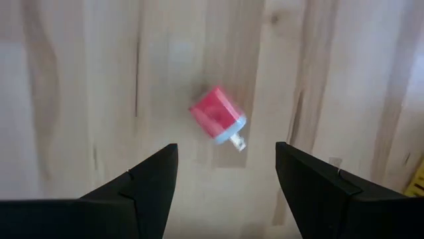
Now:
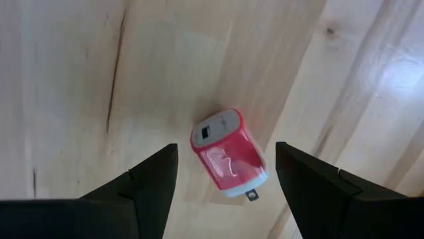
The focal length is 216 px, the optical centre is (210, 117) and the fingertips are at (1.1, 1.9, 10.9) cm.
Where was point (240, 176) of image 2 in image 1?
[222, 123]
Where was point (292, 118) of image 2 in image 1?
[266, 88]
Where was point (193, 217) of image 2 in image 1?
[206, 180]
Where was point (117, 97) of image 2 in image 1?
[140, 88]
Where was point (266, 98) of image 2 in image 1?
[241, 75]
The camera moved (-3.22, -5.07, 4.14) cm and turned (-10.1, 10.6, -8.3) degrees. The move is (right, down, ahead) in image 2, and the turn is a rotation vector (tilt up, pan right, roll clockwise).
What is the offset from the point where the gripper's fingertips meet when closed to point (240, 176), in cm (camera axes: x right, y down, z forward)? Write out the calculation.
Same point in image 1: (222, 123)
Lens distortion: small
With the camera's turn undone = (222, 123) rotated by (10.1, -10.6, 8.3) degrees = (184, 83)
Disparity in y = 83 − 176 = -93 px
Pixels from centre = 83 − 117 = -34 px
Depth = (focal length × move down − pixels from centre × move ahead) / disparity = (216 × (-5.07) − (-34) × 4.14) / (-93) = (-1095.12 − (-140.76)) / (-93) = -954.36 / (-93) = 10.3 cm
Right of the camera = (x − centre x) × depth / focal length = (240 − 210) × 10.3 / 216 = 1.4 cm
Down from the camera = (y − centre y) × depth / focal length = (176 − 117) × 10.3 / 216 = 2.8 cm
Offset = (right, down, depth) − fingertips = (1.4, 2.8, 10.3) − (1.1, 1.9, 10.9) = (0.3, 0.9, -0.6) cm
Between the fingers? yes
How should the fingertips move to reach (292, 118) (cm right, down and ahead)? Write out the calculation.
Same point in image 1: (266, 88)
Lens distortion: small
With the camera's turn undone = (266, 88) rotated by (10.1, -10.6, 8.3) degrees = (233, 55)
Disparity in y = 55 − 118 = -63 px
Pixels from centre = 55 − 117 = -62 px
Depth = (focal length × move down − pixels from centre × move ahead) / disparity = (216 × (-5.07) − (-62) × 4.14) / (-63) = (-1095.12 − (-256.68)) / (-63) = -838.44 / (-63) = 13.3 cm
Right of the camera = (x − centre x) × depth / focal length = (292 − 210) × 13.3 / 216 = 5.0 cm
Down from the camera = (y − centre y) × depth / focal length = (118 − 117) × 13.3 / 216 = 0.1 cm
Offset = (right, down, depth) − fingertips = (5.0, 0.1, 13.3) − (1.1, 1.9, 10.9) = (3.9, -1.8, 2.4) cm
Between the fingers? no
